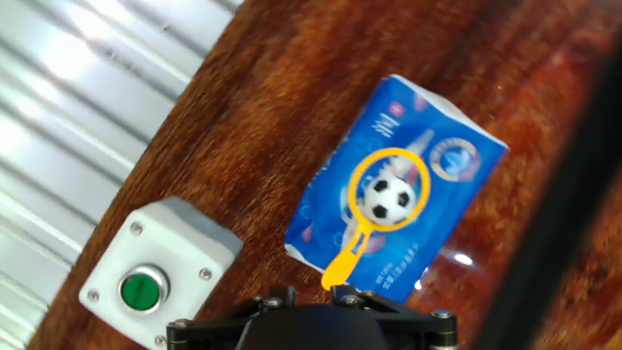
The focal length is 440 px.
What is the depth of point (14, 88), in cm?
34.4
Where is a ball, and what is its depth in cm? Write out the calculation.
Location: (390, 199)
Edges: (365, 189), (411, 212)
Span in pixels = √((411 − 365)² + (212 − 189)²) = 51 px
Actual span ≈ 3.4 cm
Depth = focal length × actual span / span in pixels = 440 × 3.4 / 51 = 29.3 cm
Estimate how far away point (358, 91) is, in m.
0.340
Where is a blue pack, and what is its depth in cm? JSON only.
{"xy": [411, 121], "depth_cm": 29.8}
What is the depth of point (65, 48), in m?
0.340
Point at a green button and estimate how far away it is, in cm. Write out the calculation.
Location: (139, 288)
Edges: (127, 278), (154, 305)
Span in pixels = √((154 − 127)² + (305 − 278)²) = 38 px
Actual span ≈ 2.3 cm
Depth = focal length × actual span / span in pixels = 440 × 2.3 / 38 = 26.6 cm
